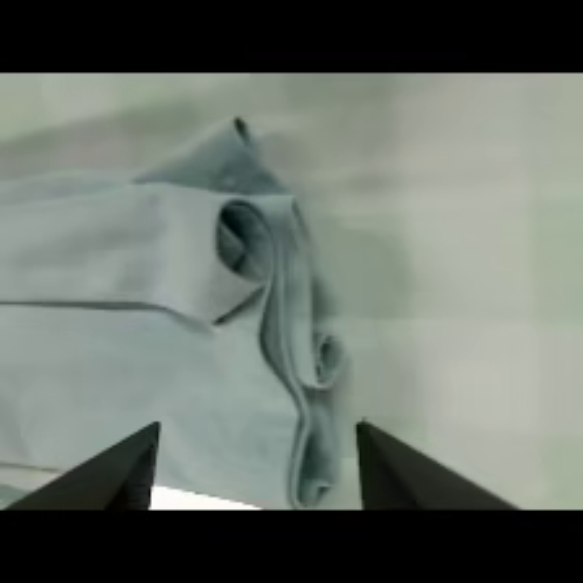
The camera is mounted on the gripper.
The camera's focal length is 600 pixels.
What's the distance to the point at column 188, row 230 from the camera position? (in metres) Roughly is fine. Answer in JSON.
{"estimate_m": 0.24}
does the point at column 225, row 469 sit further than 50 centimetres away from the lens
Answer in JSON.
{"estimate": false}
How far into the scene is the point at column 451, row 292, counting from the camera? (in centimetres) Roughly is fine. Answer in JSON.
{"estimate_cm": 21}
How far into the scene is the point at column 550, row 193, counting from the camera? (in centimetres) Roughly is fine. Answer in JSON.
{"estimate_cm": 19}
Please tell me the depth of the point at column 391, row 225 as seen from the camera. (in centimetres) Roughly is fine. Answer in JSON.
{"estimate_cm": 21}
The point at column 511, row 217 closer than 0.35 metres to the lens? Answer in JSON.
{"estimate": true}
